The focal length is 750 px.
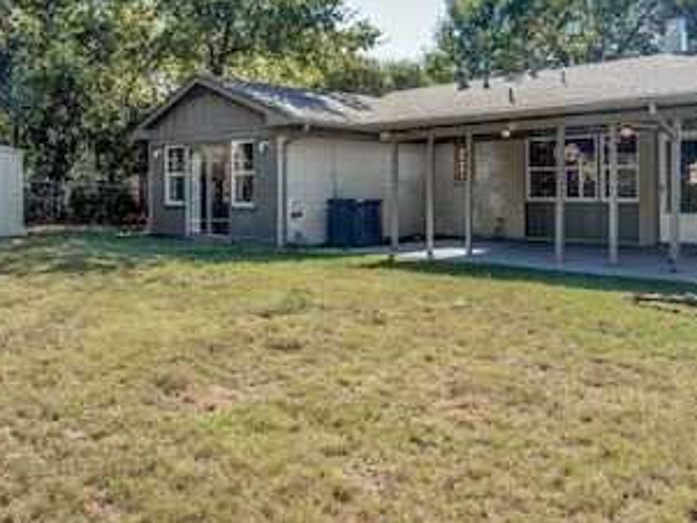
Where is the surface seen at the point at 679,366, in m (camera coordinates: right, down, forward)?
(2.35, 0.72, 5.62)

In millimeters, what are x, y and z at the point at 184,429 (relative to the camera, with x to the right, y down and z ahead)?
(-921, 918, 4248)

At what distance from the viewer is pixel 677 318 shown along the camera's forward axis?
720 cm

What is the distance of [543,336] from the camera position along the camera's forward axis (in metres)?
6.43

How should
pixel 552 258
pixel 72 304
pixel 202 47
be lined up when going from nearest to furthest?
1. pixel 72 304
2. pixel 552 258
3. pixel 202 47

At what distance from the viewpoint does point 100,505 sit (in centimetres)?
337

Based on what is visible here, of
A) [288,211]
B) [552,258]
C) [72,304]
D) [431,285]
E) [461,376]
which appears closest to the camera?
[461,376]

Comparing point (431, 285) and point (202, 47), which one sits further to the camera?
point (202, 47)

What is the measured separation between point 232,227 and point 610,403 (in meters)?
11.0

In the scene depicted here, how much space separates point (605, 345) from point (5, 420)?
14.4 ft

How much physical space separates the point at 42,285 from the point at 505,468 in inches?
266

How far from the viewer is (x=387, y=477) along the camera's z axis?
371cm

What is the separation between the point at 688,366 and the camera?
5.62m

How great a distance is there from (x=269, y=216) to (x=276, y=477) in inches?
417

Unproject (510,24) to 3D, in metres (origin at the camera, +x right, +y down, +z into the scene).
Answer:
(6.09, -9.00, 27.91)

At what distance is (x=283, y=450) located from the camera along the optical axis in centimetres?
399

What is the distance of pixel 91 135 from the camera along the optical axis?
20.8 metres

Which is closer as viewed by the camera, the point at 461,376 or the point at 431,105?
the point at 461,376

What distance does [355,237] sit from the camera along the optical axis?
46.0 ft

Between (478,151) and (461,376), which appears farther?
(478,151)

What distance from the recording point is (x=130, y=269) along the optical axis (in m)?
10.3

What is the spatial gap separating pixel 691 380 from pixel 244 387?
298cm

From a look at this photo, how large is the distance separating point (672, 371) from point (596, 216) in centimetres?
861
